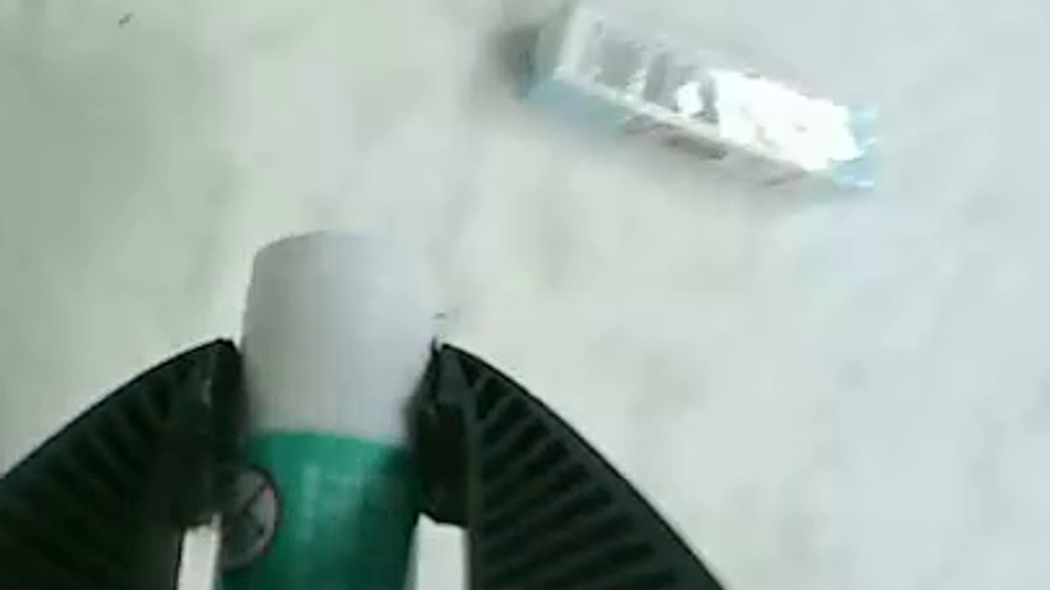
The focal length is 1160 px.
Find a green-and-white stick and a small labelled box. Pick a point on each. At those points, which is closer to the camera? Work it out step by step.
Green-and-white stick: pixel (329, 319), depth ≈ 12.5 cm
Small labelled box: pixel (696, 109), depth ≈ 20.6 cm
Comparison: 12.5 < 20.6
Closer: green-and-white stick
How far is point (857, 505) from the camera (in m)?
0.21
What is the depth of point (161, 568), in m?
0.10
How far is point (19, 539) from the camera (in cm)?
9.7
